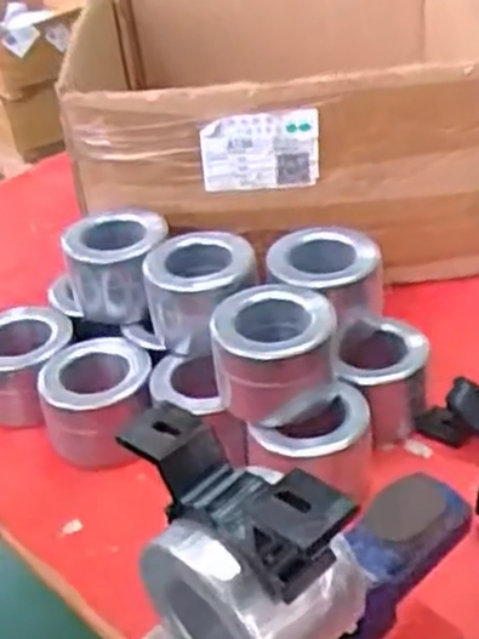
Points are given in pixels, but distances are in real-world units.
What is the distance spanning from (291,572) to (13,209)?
643mm

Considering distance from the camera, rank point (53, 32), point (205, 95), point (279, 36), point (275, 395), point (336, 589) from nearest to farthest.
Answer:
point (336, 589), point (275, 395), point (205, 95), point (279, 36), point (53, 32)

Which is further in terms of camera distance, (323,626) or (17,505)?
(17,505)

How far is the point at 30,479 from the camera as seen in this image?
0.578 metres

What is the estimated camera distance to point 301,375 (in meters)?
0.549

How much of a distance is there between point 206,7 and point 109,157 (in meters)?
0.394

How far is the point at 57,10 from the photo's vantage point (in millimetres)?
2358

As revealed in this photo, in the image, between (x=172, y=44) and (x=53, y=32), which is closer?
(x=172, y=44)

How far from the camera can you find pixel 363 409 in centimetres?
52.9

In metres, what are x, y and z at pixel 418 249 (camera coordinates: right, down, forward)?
(0.137, -0.054, 0.694)

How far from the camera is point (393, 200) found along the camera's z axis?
2.188 ft

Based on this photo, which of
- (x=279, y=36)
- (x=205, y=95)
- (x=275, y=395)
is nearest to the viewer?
(x=275, y=395)

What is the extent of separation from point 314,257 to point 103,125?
0.579 feet

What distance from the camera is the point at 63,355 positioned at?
0.600 metres

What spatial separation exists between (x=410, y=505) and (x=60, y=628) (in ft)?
4.140

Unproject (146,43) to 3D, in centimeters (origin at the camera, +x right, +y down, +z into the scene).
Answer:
(-10.6, -31.4, 103.5)

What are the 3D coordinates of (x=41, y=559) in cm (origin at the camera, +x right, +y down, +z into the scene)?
(-11.0, 13.4, 52.5)

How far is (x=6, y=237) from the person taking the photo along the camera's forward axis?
2.737 ft

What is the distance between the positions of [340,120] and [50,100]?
1.663m

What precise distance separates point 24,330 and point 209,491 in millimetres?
329

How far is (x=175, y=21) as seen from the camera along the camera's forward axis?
0.995m

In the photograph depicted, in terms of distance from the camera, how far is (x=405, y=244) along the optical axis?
2.261ft

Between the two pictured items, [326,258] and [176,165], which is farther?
[176,165]
